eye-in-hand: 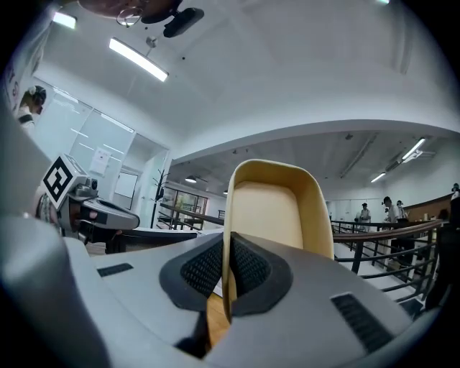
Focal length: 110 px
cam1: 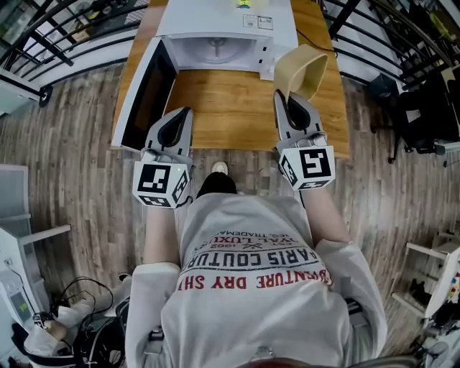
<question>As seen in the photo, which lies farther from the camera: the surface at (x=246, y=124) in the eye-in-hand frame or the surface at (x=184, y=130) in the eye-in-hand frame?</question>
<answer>The surface at (x=184, y=130) in the eye-in-hand frame</answer>
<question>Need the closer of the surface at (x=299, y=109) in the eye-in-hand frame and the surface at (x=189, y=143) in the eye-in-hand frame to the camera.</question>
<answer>The surface at (x=299, y=109) in the eye-in-hand frame</answer>
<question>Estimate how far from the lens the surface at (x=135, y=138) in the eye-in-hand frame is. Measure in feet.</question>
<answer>About 6.4 ft</answer>
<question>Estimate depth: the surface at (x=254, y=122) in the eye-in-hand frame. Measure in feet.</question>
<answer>About 4.7 ft</answer>
